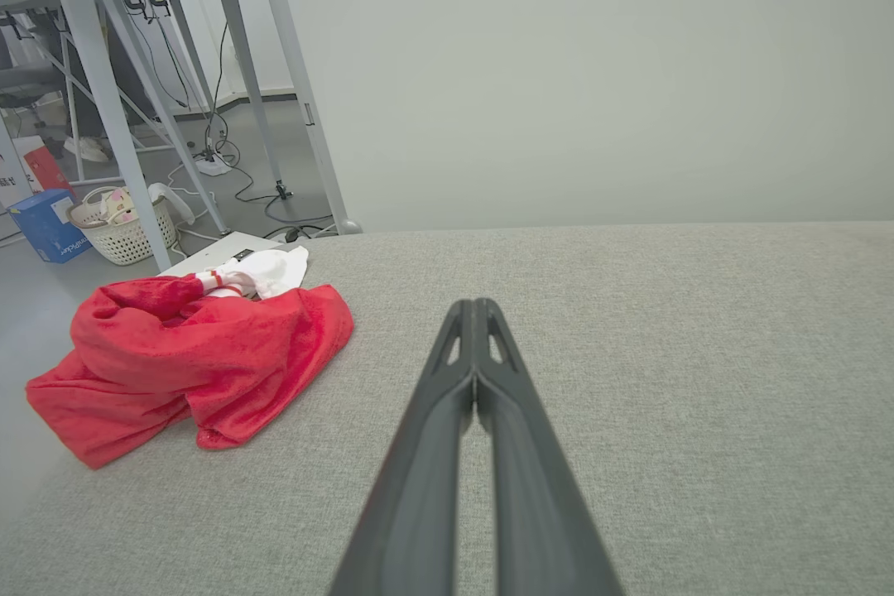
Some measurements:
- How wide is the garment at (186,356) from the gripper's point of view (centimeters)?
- ~12.1 centimeters.
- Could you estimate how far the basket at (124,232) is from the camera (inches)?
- ~40.9 inches.
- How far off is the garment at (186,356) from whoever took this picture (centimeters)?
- ~21.0 centimeters.
